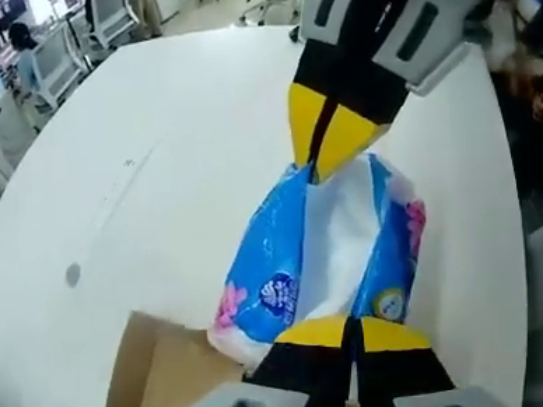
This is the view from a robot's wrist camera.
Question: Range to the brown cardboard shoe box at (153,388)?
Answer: 249 mm

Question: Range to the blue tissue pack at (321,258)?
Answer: 138 mm

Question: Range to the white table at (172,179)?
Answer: 429 mm

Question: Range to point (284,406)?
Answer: 56 mm

